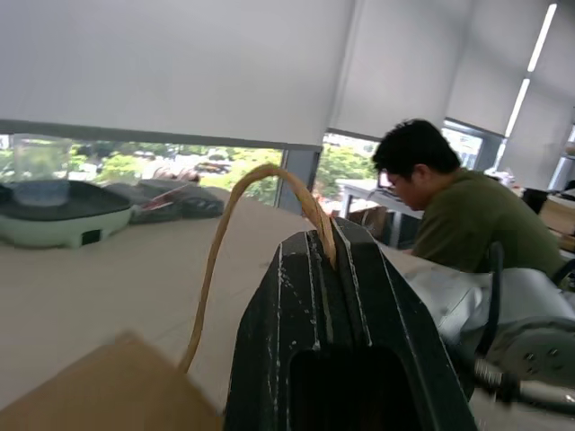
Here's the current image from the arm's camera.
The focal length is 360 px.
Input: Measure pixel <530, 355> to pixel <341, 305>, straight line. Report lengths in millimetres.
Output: 205
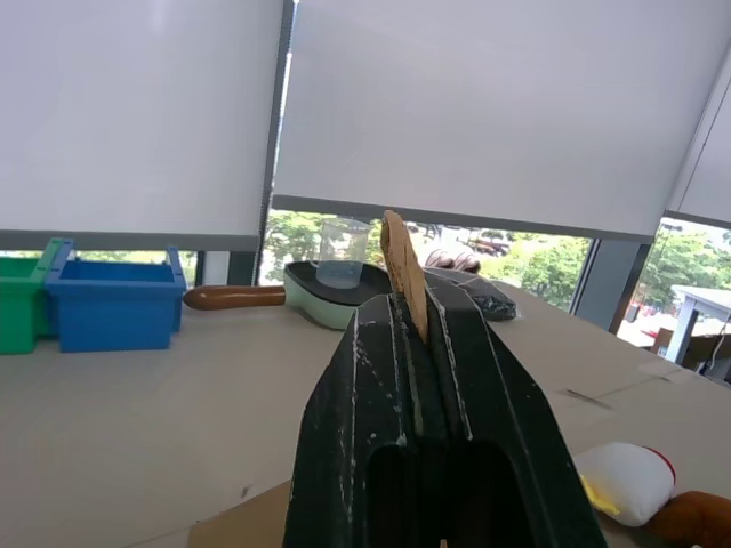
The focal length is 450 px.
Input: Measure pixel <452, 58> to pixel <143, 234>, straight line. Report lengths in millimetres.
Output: 637
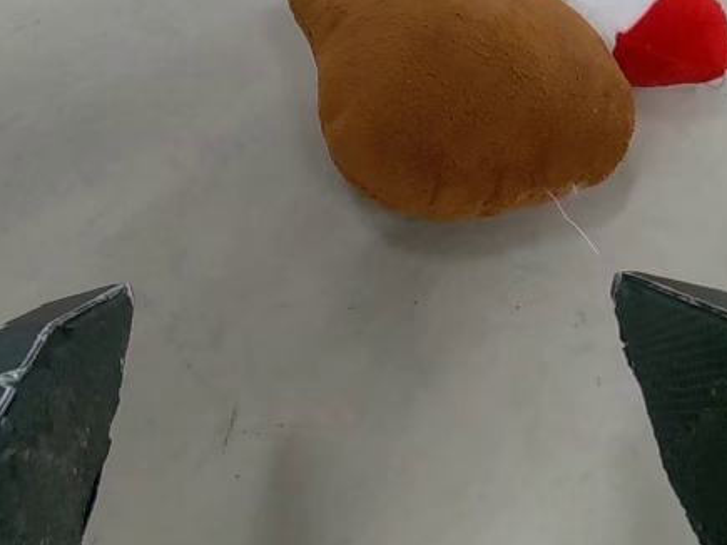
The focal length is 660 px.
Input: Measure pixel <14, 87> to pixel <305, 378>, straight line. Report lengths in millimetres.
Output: 135
